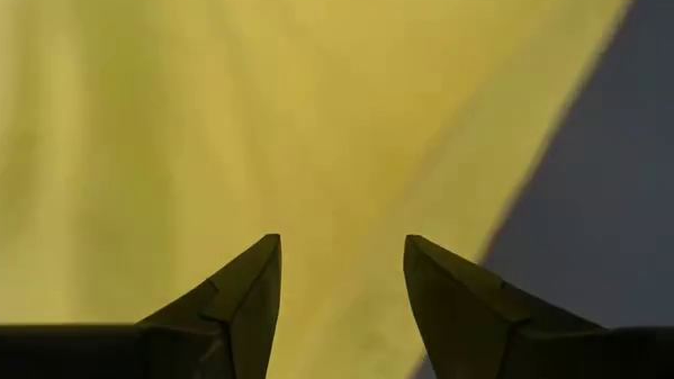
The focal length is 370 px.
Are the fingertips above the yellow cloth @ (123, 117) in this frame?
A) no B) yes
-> A) no
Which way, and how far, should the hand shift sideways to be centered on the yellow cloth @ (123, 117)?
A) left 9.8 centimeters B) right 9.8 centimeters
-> A) left 9.8 centimeters
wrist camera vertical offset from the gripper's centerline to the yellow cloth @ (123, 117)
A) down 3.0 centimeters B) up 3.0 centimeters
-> B) up 3.0 centimeters
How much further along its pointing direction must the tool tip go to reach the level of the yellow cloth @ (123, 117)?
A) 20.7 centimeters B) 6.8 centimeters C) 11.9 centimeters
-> B) 6.8 centimeters
